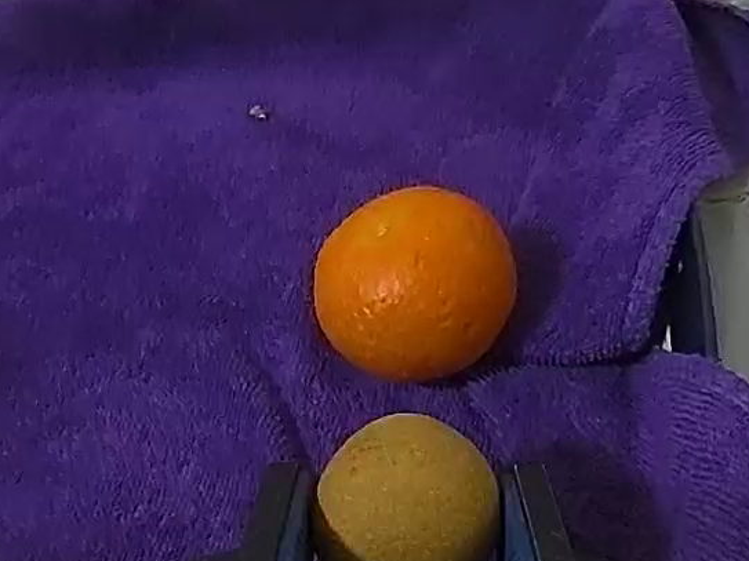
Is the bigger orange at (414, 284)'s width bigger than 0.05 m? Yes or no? No.
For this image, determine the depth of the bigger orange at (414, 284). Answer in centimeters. 15.3 cm.
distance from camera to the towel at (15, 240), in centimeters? Approximately 21.7 cm.
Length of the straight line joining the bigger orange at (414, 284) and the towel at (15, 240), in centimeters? Best guess: 12.6 cm.
